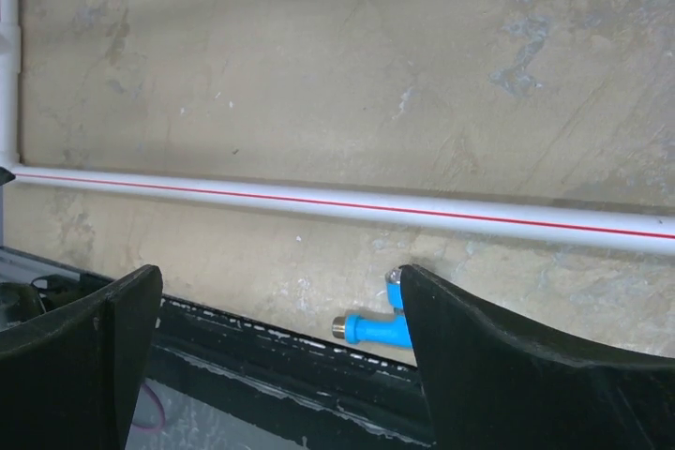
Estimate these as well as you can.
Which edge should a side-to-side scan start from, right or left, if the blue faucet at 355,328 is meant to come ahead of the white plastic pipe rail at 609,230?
left
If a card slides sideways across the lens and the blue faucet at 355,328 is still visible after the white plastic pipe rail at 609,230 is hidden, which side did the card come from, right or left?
right
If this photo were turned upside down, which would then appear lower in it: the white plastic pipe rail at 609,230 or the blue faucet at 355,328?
the white plastic pipe rail
